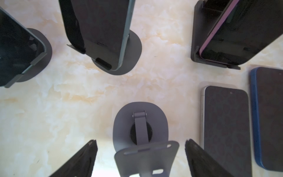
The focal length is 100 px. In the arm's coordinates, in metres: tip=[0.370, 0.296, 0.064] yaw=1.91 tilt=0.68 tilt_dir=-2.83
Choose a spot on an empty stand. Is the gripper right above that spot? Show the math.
Empty stand: pixel (140, 119)
Spot straight below the gripper: (138, 136)
Gap right in the picture ≈ 0.002 m
Gap up in the picture ≈ 0.020 m
Picture right, in the arm's axes = (cos(yaw), sin(yaw)) = (cos(1.91), sin(1.91)) = (-0.333, 0.943)
Picture up, in the arm's axes = (-sin(yaw), cos(yaw)) = (-0.943, -0.333)
Move = gap right × picture right + gap up × picture up = 0.002 × (-0.333, 0.943) + 0.020 × (-0.943, -0.333) = (-0.020, -0.005) m
Target = tip + move = (0.370, 0.296) + (-0.020, -0.005) = (0.350, 0.291) m
Distance to move = √((-0.020)² + (-0.005)²) = 0.021 m
Lined up (within 0.02 m)? 0.021 ≥ 0.02, so no
